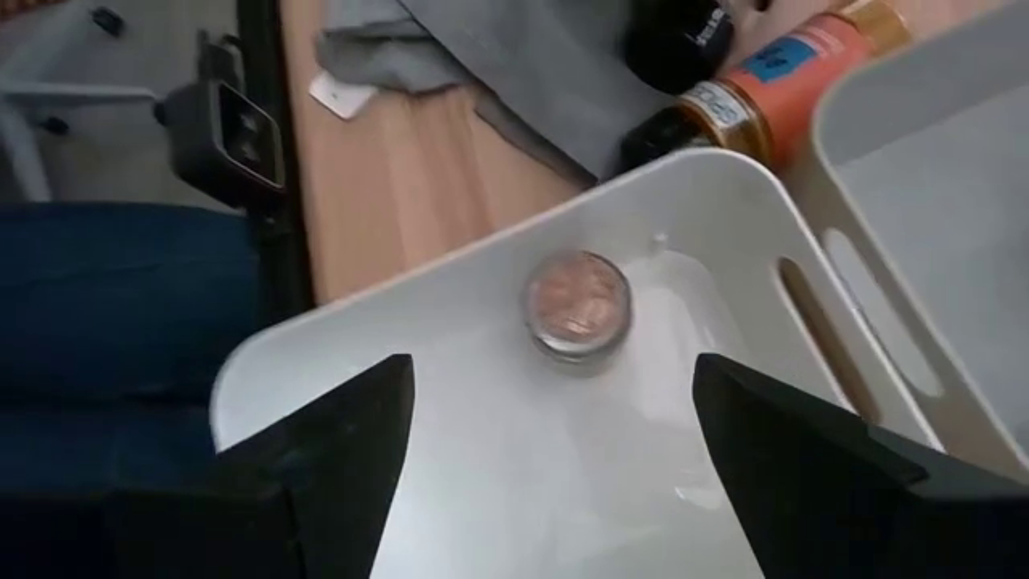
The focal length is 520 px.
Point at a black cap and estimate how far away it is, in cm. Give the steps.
Location: (677, 45)
Endpoints: (624, 47), (730, 47)
Span in pixels = 730 - 624 = 106 px
Real span ~ 4.8 cm
Distance = focal length * real span / span in pixels = 520 * 4.8 / 106 = 23.5 cm
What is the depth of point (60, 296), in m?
0.458
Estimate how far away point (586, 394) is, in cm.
23.1
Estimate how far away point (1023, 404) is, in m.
0.201
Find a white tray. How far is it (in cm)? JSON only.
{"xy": [558, 488], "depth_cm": 22.4}
